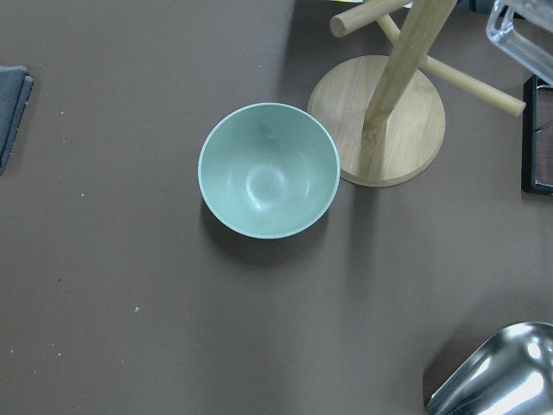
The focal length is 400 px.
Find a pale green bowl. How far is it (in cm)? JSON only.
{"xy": [270, 163], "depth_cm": 42.9}
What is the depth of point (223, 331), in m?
0.404
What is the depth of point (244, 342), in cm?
40.2
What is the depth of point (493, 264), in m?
0.412
